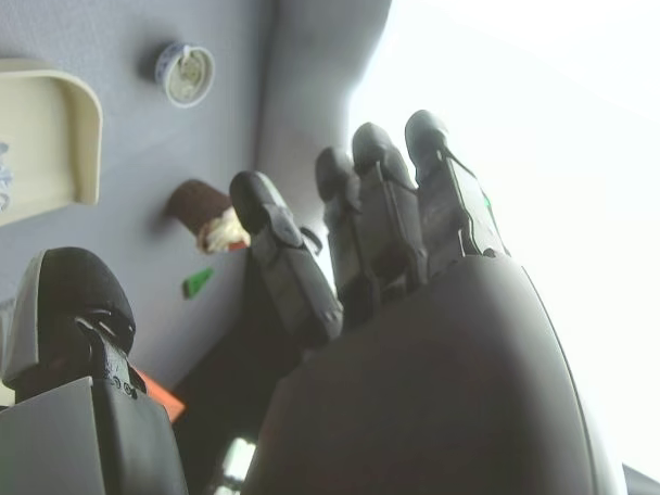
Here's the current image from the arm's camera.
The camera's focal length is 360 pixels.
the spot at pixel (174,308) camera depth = 46.9cm
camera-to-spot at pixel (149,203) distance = 31.6cm
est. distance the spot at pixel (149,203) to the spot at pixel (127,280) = 8.6cm
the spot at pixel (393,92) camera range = 34.6cm
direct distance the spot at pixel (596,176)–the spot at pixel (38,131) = 42.0cm
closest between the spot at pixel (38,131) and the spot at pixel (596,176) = the spot at pixel (38,131)
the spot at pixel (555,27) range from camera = 26.6cm
